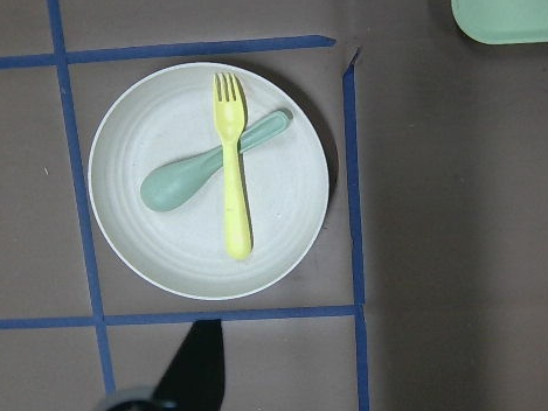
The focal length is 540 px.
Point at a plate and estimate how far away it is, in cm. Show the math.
Position in the image: (159, 123)
Opposite edges: (122, 95), (293, 266)
Apparent span = sqrt((293 - 122)^2 + (266 - 95)^2) = 242 px
True span ≈ 20.2 cm
Depth = focal length * true span / apparent span = 540 * 20.2 / 242 = 45.1 cm
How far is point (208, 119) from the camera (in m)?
0.463
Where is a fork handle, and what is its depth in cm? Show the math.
Position in the image: (237, 218)
Opposite edges: (230, 143), (240, 260)
Apparent span = sqrt((240 - 230)^2 + (260 - 143)^2) = 117 px
True span ≈ 10.4 cm
Depth = focal length * true span / apparent span = 540 * 10.4 / 117 = 48.0 cm
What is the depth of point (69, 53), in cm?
45.7
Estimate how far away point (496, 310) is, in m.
0.486
